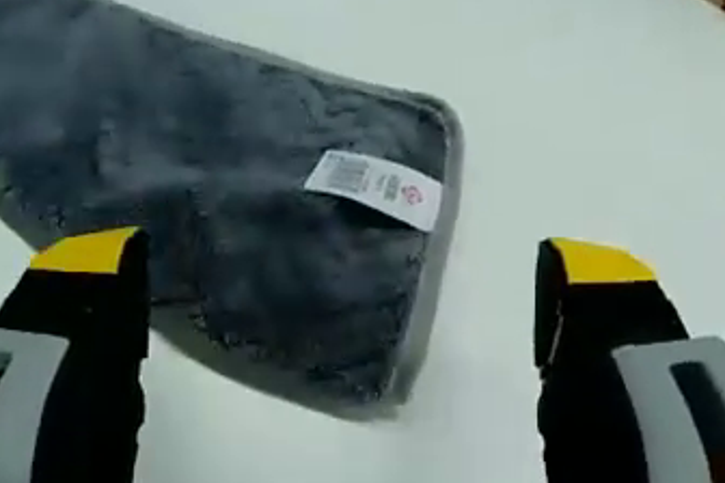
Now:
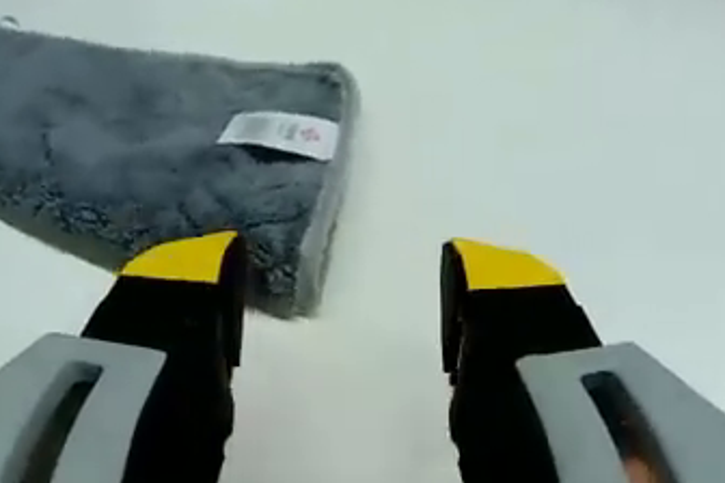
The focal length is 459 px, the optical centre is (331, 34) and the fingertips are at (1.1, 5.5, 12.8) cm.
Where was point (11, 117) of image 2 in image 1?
[49, 108]
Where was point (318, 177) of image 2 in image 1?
[418, 253]
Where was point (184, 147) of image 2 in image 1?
[260, 188]
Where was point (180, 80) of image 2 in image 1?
[255, 88]
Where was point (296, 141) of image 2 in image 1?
[397, 201]
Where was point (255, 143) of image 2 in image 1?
[349, 197]
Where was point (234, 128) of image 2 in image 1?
[323, 171]
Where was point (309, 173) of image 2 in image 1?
[409, 247]
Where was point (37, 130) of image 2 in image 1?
[81, 133]
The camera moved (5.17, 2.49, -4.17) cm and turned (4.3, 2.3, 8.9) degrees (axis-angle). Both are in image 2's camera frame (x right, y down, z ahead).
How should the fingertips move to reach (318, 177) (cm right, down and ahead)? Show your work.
Same point in image 1: (418, 253)
Lens distortion: too large to triangulate
Estimated depth ≈ 18.6 cm
Right of the camera ≈ -0.6 cm
Down from the camera ≈ 6.0 cm
Offset = (right, down, depth) − fingertips = (-0.6, 6.0, 18.6) − (1.1, 5.5, 12.8) = (-1.7, 0.5, 5.8) cm
Between the fingers? no
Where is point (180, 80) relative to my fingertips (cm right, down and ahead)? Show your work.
Same point in image 1: (255, 88)
Lens distortion: too large to triangulate
Estimated depth ≈ 26.7 cm
Right of the camera ≈ -9.2 cm
Down from the camera ≈ 2.8 cm
Offset = (right, down, depth) − fingertips = (-9.2, 2.8, 26.7) − (1.1, 5.5, 12.8) = (-10.3, -2.7, 13.9) cm
Between the fingers? no
